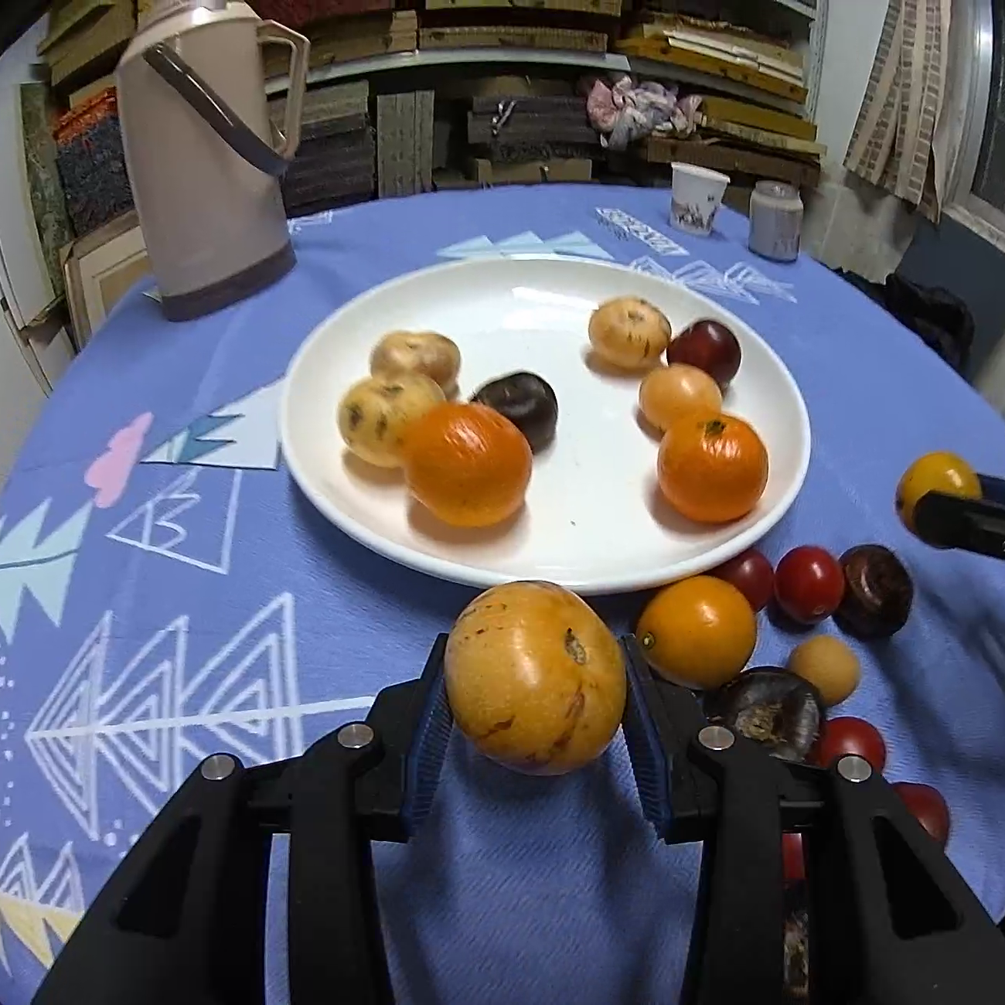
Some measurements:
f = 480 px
**At a constant speed, which of the paper cup or the speckled orange-yellow fruit @ (x=533, y=664) would the camera reach later if heading straight for it?**
the paper cup

**A scanner reads this picture one horizontal line at a time, beginning with the bottom line. Which of the paper cup or the dark brown fruit @ (x=877, y=601) does it reach first?**
the dark brown fruit

**Suppose the image were accidentally flipped left-to-right. On which side of centre would the dark brown fruit @ (x=877, y=601) then be, left or right?**
left

**Turning the photo upside down by flipping it top to bottom, on which side would the paper cup appear, left or right?**
right

**In a depth map coloured red for near and blue for far, would the paper cup be redder than the dark brown fruit @ (x=877, y=601)?**
no

**If the image were flipped only top to bottom, which side of the speckled orange-yellow fruit @ (x=533, y=664) would the dark brown fruit @ (x=877, y=601) be on, left or right?**
right

